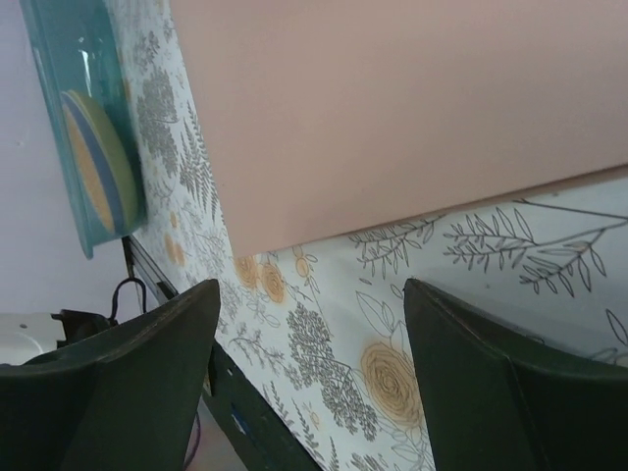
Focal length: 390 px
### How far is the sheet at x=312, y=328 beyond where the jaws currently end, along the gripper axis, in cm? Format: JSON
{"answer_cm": 2.3}

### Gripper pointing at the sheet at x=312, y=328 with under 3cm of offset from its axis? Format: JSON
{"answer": false}

